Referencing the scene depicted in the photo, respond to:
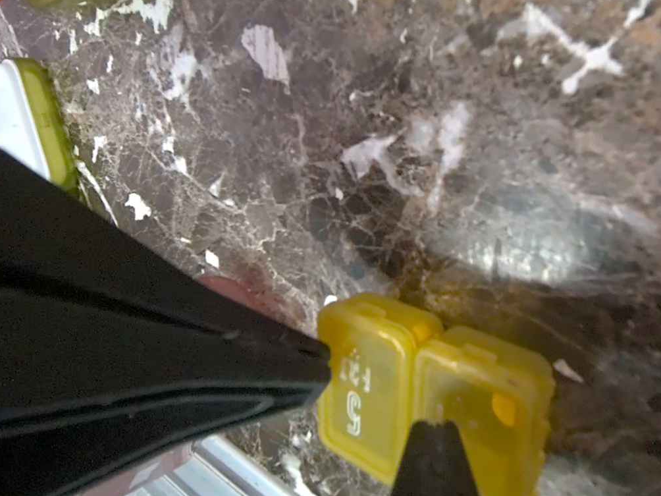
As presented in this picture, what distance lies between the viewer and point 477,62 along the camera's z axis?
9.6 cm

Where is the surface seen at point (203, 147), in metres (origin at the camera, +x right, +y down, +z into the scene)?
(-0.046, -0.036, 0.180)

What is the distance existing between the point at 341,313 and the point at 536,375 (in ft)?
0.160

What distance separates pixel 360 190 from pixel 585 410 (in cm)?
8.0

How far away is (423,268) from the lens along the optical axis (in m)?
0.123

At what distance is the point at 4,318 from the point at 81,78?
0.189 meters

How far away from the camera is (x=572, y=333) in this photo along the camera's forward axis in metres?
0.098

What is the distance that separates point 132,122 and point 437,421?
0.582 feet

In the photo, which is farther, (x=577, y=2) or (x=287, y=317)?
(x=287, y=317)

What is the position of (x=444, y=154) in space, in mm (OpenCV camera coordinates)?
(30, -22, 109)

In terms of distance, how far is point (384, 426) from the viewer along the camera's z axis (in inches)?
4.42

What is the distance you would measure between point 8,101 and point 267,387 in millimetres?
227

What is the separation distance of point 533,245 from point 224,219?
12.0 cm

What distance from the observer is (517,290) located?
0.343 ft

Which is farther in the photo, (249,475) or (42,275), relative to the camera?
(249,475)

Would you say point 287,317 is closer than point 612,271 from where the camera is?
No

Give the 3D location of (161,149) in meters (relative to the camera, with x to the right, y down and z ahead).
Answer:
(-0.067, -0.039, 0.200)

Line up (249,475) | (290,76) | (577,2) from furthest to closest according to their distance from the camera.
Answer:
(249,475) → (290,76) → (577,2)

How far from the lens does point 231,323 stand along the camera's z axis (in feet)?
0.330

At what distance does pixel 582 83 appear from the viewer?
0.081 m

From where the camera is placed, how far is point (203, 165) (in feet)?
0.600

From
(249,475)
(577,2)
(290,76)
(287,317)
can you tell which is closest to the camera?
(577,2)

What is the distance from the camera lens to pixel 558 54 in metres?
0.083
